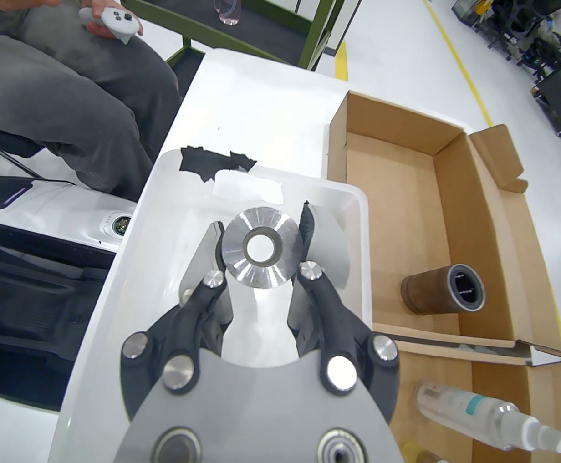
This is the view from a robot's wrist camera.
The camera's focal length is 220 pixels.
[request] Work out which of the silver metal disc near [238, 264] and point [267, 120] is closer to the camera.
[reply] The silver metal disc near [238, 264] is closest.
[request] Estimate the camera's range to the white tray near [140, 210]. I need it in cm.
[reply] It's roughly 16.3cm from the lens.
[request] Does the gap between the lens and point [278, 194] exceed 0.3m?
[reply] no
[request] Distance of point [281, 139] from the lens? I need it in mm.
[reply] I'd estimate 343mm.
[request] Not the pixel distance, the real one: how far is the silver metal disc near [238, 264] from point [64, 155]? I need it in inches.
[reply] Best guess: 21.3in.
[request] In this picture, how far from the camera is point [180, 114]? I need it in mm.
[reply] Roughly 317mm.
